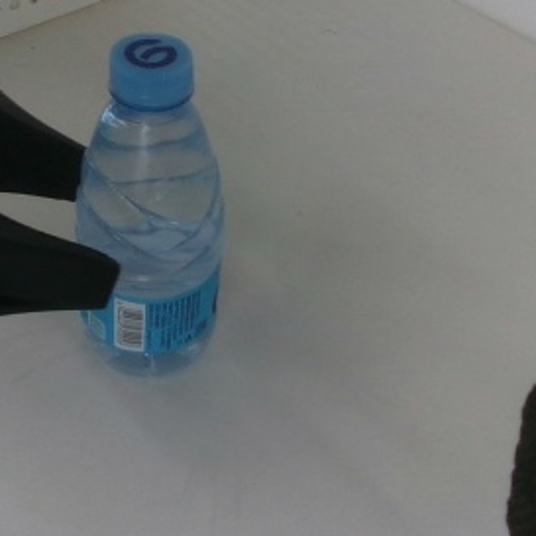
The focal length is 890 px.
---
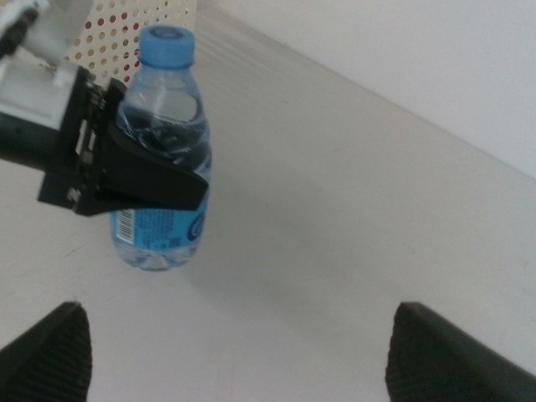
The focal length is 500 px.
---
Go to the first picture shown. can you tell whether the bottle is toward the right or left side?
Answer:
left
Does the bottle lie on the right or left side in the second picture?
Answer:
left
